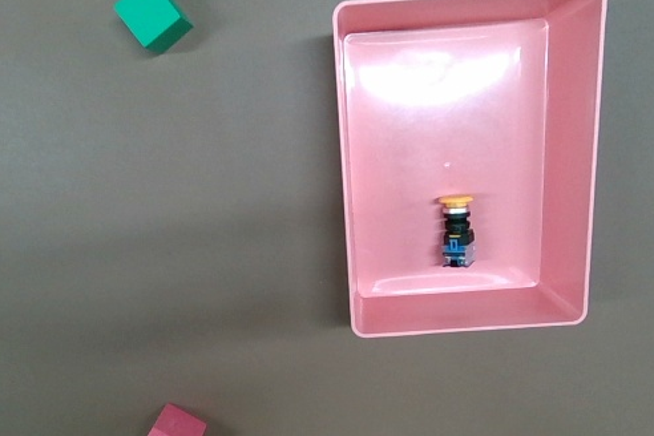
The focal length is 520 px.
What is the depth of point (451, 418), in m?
0.68
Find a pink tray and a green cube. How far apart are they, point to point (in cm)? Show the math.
Pink tray: pixel (469, 91), depth ≈ 56.4 cm
Green cube: pixel (153, 17), depth ≈ 51.0 cm
Difference in the image plane ≈ 33.6 cm
Depth difference = 56.4 - 51.0 = 5.4 cm
Straight-line distance = √(difference in the image plane² + depth difference²) = √(33.6² + 5.4²) = 34.0 cm
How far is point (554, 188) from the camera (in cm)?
56.4
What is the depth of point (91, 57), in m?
0.57
